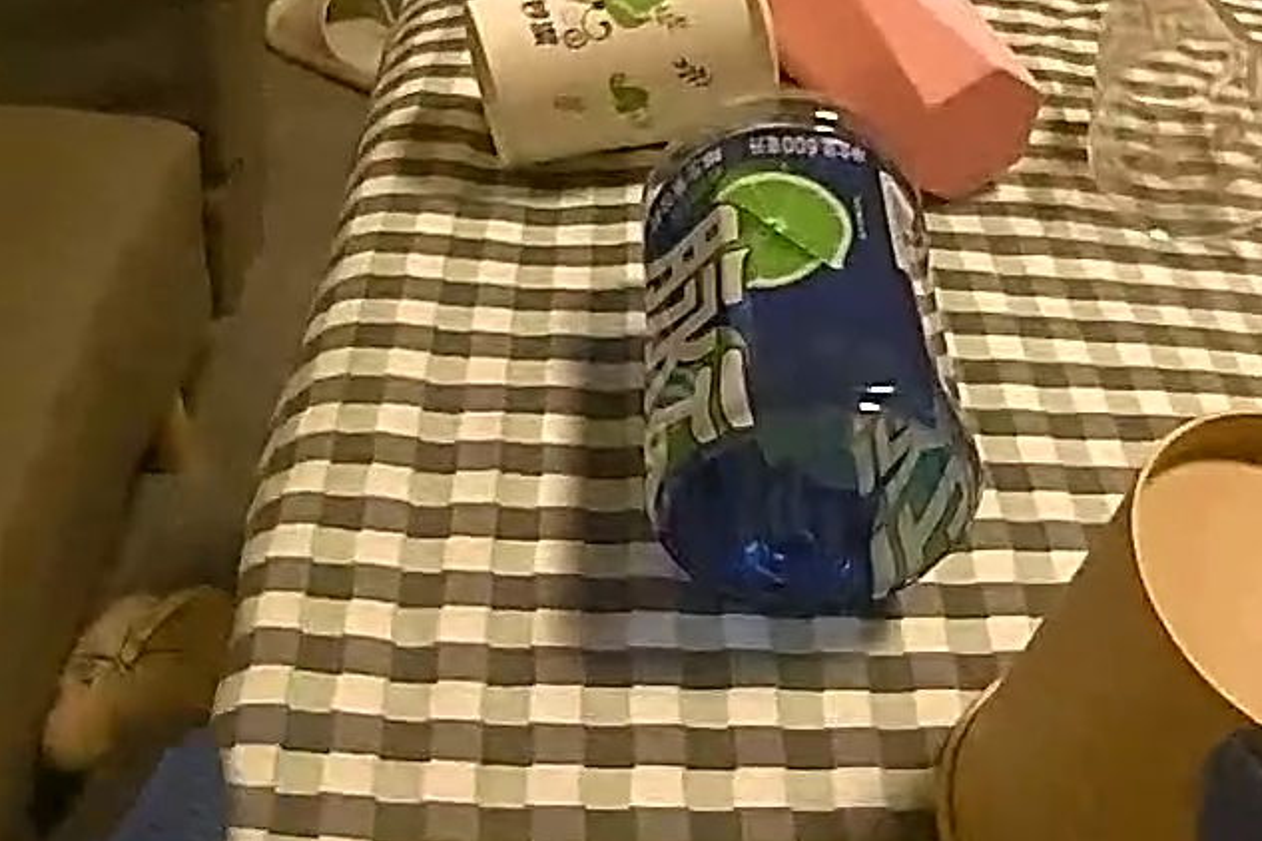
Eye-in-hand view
Prompt: Which direction, right or left, gets the pink faceted cup at x=898, y=42 over to the white printed cup at x=619, y=42? Format: JSON
Response: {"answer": "left"}

Prompt: Is the blue bottle narrower than 10 centimeters or not? Format: JSON
Response: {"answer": true}

Prompt: Imagine the robot picked up the blue bottle and placed it at the pink faceted cup at x=898, y=42. Would it have moved the object closer to the camera or farther from the camera? Format: JSON
Response: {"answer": "farther"}

Prompt: With respect to the camera, is the blue bottle moved farther or closer when it's brought to the white printed cup at x=619, y=42? Format: JSON
Response: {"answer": "farther"}

Prompt: is the pink faceted cup at x=898, y=42 down or up from the blue bottle in the frame
Format: JSON
Response: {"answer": "up"}

